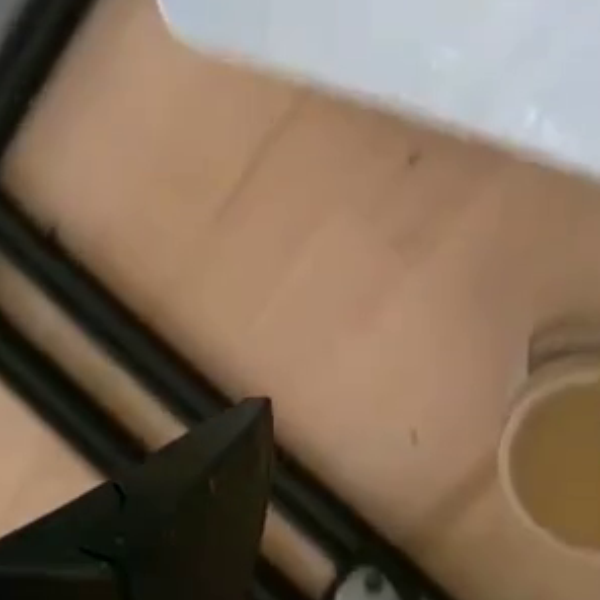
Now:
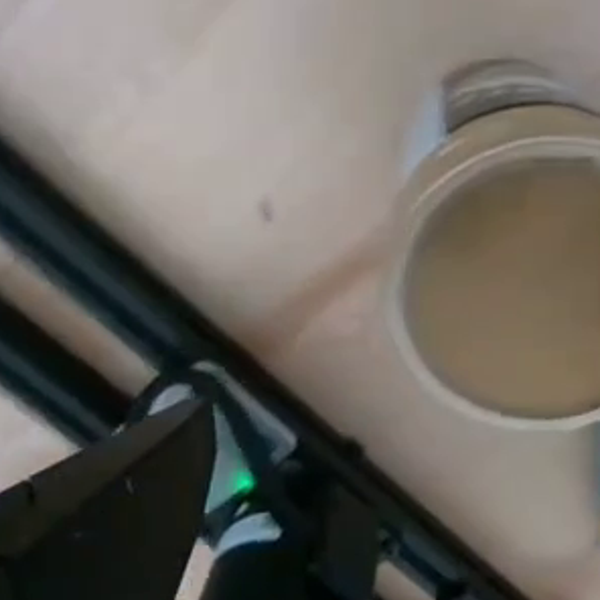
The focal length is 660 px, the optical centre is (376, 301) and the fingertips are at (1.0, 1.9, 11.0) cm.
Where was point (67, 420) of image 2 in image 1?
out of view
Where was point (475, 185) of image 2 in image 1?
[540, 407]
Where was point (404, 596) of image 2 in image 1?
out of view
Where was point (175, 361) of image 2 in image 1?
[352, 562]
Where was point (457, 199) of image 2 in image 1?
[532, 417]
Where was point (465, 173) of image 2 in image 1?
[534, 400]
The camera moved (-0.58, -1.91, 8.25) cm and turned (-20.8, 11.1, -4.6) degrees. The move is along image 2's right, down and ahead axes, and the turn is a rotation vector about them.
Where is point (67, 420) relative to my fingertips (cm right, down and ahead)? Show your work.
Match in image 1: out of view, so can't triangulate
Depth ≈ 24.2 cm
Right of the camera = (x − centre x) × depth ÷ focal length = (67 − 376) × 24.2 ÷ 660 = -11.3 cm
Down from the camera = (y − centre y) × depth ÷ focal length = (420 − 301) × 24.2 ÷ 660 = 4.4 cm
Offset = (right, down, depth) − fingertips = (-11.3, 4.4, 24.2) − (1.0, 1.9, 11.0) = (-12.3, 2.5, 13.2) cm
If I closed now, would that point be between the fingertips? no
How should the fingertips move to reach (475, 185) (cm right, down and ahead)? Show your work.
Match in image 1: (540, 407)
Lens distortion: small
Without the rotation = (540, 407) rotated by (20.8, -11.1, 4.6) degrees = (409, 172)
Shift in x = 409 − 475 = -66 px
Pixels from centre = 409 − 376 = 33 px
Depth = (focal length × move right − pixels from centre × move ahead) ÷ shift = (660 × (-0.58) − 33 × 8.25) ÷ (-66) = (-382.8 − 272.25) ÷ (-66) = -655.05 ÷ (-66) = 9.9 cm
Right of the camera = (x − centre x) × depth ÷ focal length = (475 − 376) × 9.9 ÷ 660 = 1.5 cm
Down from the camera = (y − centre y) × depth ÷ focal length = (185 − 301) × 9.9 ÷ 660 = -1.7 cm
Offset = (right, down, depth) − fingertips = (1.5, -1.7, 9.9) − (1.0, 1.9, 11.0) = (0.5, -3.6, -1.1) cm
If I closed now, would that point be between the fingertips? no
